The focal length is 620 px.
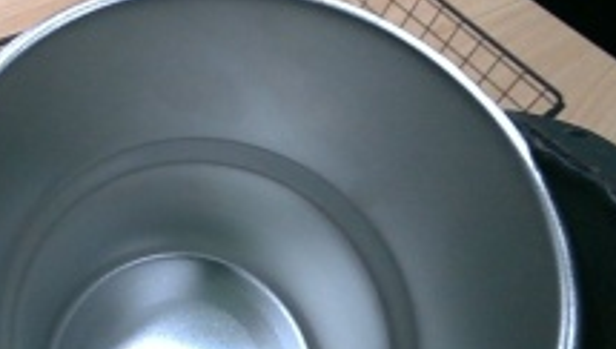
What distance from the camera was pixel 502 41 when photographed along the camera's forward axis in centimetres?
47.5

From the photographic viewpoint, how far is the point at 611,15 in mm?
791

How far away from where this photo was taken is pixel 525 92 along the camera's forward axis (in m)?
0.443

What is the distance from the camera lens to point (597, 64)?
494 millimetres

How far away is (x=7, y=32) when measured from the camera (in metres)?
0.323

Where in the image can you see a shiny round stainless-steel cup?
[244,241]

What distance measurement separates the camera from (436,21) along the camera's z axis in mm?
457

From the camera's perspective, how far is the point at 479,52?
451 millimetres
